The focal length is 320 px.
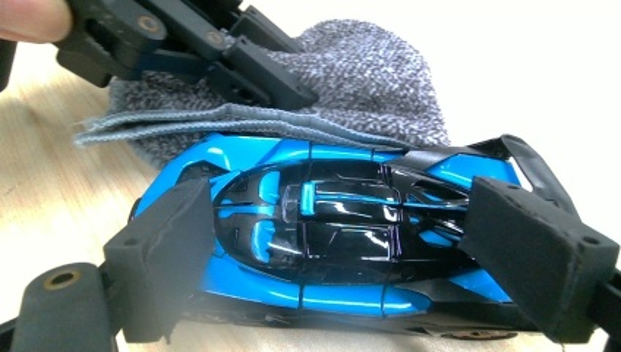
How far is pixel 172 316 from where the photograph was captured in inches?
2.64

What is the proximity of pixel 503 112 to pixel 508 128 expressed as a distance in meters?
0.012

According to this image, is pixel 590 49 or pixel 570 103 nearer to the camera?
pixel 570 103

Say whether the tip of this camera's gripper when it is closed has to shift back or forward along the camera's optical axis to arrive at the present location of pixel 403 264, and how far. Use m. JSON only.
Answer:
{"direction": "back", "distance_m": 0.018}

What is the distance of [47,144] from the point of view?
14.6 cm

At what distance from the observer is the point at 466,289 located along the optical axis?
0.307 ft

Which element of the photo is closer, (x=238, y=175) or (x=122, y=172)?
(x=238, y=175)

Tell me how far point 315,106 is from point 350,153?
0.026 metres

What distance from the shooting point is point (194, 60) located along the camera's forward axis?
0.341 ft

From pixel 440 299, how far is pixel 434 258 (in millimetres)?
12

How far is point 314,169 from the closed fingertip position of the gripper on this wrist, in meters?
0.012

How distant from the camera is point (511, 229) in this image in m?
0.070

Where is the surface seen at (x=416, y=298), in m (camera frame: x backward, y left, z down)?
(-0.093, -0.031, 0.036)

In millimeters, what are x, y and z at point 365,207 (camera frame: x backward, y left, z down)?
(-98, -17, 10)

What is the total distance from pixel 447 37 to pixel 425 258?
0.176 meters

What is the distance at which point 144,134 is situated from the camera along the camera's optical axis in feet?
0.392

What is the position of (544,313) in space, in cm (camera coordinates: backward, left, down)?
(-6.1, -4.5, 2.7)

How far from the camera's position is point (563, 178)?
15.2 centimetres

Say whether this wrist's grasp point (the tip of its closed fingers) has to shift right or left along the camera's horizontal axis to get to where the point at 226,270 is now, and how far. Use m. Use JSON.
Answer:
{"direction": "left", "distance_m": 0.033}

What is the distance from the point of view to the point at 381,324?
0.096 m

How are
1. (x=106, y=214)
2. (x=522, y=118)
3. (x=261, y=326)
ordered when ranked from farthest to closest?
1. (x=522, y=118)
2. (x=106, y=214)
3. (x=261, y=326)

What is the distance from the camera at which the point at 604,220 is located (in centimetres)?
14.1

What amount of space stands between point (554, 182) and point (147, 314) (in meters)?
0.116

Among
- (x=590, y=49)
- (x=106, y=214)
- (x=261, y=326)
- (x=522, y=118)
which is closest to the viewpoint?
(x=261, y=326)

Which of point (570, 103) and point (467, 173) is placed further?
point (570, 103)

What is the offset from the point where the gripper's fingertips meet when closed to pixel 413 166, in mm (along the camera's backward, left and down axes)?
(-4, -29, -10)

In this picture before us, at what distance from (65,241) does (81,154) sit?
0.043m
